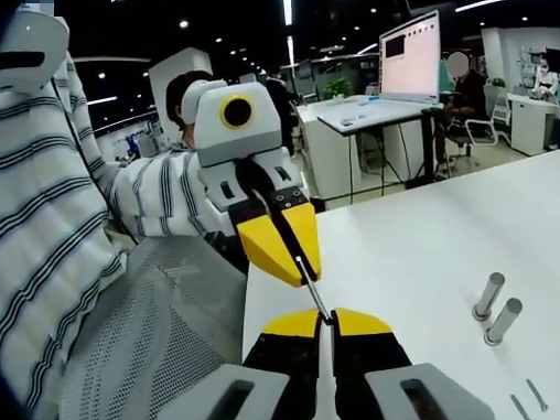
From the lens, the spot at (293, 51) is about 482.8 cm away.
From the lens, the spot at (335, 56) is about 480.0 cm away.
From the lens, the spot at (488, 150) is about 208.5 cm away.
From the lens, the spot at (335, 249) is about 37.6 cm away.
